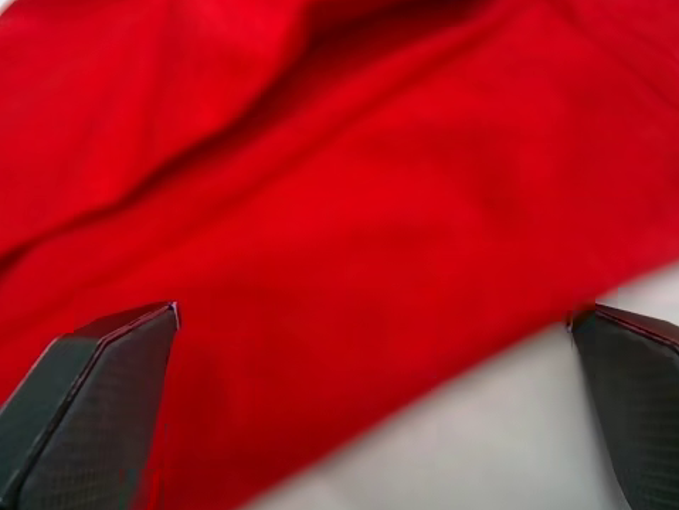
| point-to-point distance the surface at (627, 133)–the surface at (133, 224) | 10.7 cm. |
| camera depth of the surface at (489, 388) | 9.7 cm. |
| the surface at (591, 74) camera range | 11.8 cm. |
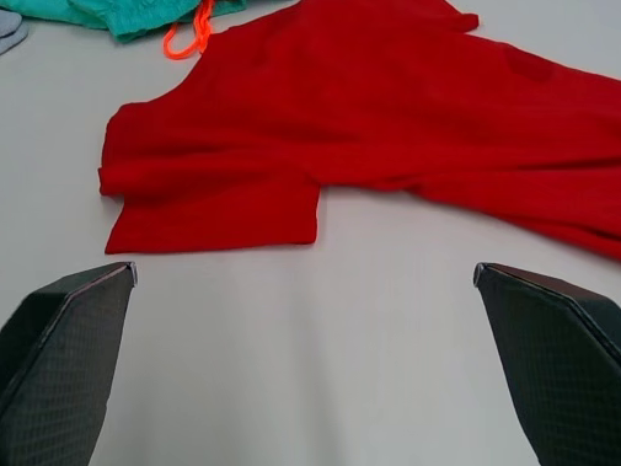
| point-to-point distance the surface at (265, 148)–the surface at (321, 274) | 11.1 cm. |
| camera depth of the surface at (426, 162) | 30.4 cm. |
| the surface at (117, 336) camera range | 9.3 cm. |
